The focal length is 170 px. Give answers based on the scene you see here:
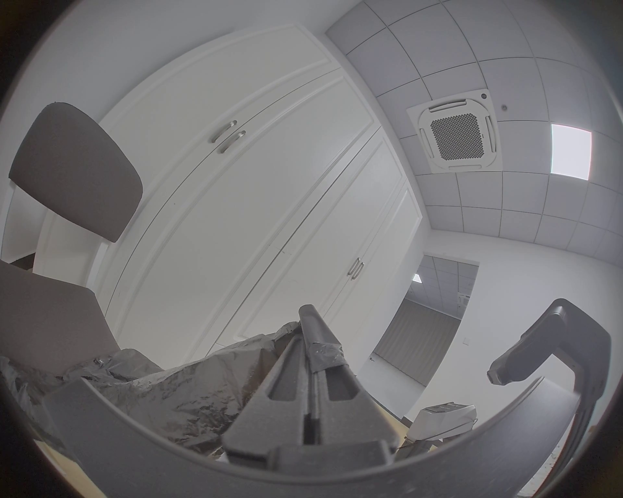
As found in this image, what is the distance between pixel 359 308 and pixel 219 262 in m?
0.793

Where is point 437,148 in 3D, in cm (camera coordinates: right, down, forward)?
(144.1, -115.6, 144.9)

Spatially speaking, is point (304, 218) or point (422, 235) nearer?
point (304, 218)

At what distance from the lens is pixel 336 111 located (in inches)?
24.88

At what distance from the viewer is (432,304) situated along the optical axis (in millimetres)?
5036

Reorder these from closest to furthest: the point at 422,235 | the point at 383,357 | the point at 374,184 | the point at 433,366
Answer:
the point at 374,184 < the point at 422,235 < the point at 433,366 < the point at 383,357

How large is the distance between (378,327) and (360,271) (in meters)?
1.849

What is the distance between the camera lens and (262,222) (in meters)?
0.565

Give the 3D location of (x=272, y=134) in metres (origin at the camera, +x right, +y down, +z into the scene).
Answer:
(-0.138, -0.409, 0.519)

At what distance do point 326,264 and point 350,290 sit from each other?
0.239 metres

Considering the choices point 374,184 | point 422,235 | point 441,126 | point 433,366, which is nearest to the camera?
point 374,184

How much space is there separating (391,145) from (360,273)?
2.608ft

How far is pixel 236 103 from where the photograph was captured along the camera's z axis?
0.427m

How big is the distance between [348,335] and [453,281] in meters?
4.007

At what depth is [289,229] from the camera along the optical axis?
0.623 m

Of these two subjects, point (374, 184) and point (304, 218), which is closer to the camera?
point (304, 218)

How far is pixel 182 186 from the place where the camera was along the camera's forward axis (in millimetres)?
408

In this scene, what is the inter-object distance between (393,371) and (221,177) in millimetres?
6740

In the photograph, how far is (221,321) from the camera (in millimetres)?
538

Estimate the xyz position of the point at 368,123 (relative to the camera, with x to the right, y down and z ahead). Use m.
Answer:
(0.303, -0.675, 0.740)

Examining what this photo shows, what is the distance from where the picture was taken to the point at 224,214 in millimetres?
493

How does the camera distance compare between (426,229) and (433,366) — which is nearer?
(426,229)

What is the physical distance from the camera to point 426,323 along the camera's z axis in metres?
5.121
